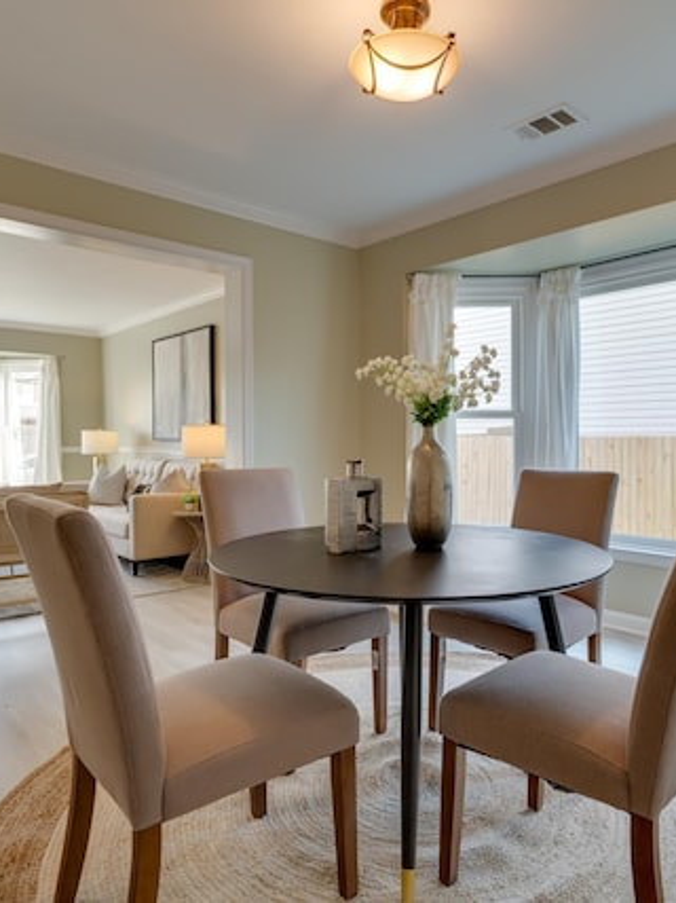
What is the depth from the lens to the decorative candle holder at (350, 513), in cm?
174.6
